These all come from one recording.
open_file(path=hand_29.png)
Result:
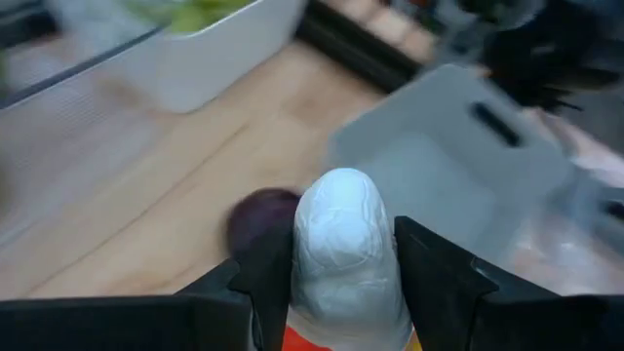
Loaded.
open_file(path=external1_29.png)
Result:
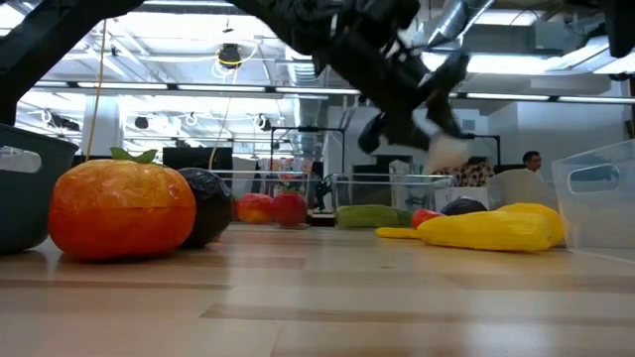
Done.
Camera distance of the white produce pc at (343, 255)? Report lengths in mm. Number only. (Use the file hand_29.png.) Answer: 86
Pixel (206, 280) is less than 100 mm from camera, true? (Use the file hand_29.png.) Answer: yes
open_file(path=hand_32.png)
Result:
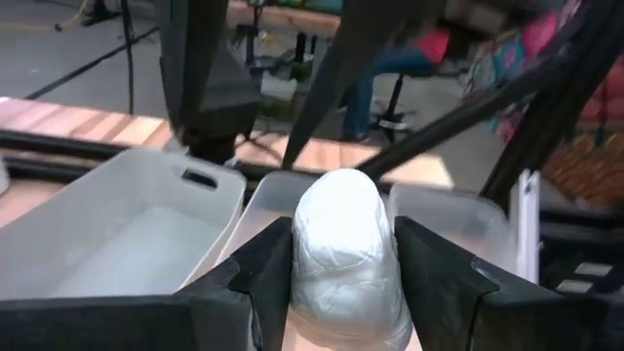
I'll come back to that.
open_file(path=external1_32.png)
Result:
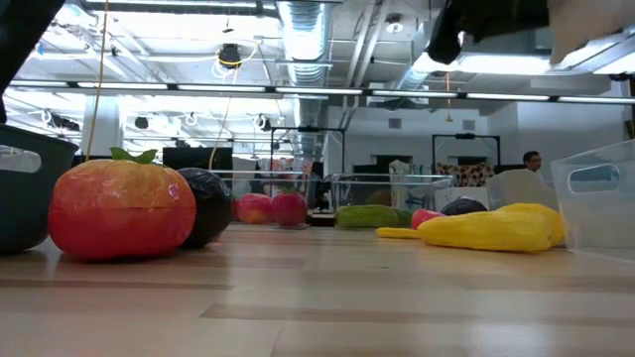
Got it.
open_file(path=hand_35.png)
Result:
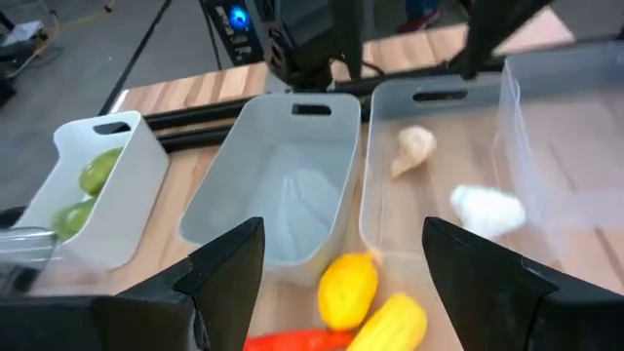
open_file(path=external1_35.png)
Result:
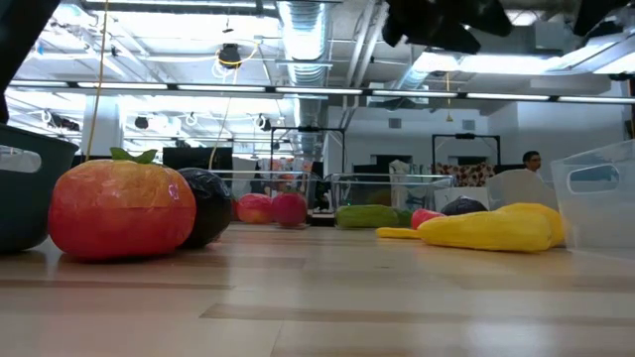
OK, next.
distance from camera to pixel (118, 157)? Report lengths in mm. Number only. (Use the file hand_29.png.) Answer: 227
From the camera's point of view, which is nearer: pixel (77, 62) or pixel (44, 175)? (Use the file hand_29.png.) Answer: pixel (44, 175)
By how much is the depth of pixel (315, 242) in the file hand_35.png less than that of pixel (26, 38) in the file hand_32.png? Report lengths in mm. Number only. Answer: 2193
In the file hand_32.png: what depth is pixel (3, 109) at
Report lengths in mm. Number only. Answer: 487
